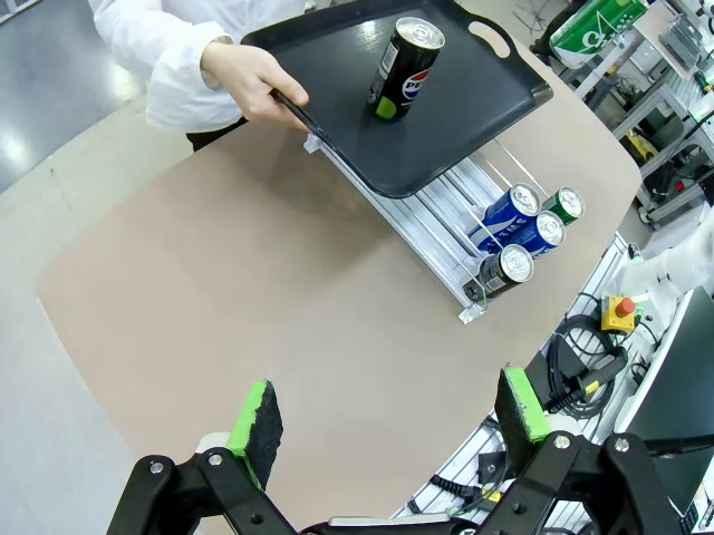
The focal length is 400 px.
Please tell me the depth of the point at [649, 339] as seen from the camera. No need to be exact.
33 in

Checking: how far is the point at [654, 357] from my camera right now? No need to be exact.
32 in

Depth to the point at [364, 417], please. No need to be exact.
20 in

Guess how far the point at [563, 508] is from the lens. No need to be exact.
27 in

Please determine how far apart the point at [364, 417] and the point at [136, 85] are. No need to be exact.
74 in

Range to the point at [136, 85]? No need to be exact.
63 in

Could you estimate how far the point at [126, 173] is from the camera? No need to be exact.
57 in

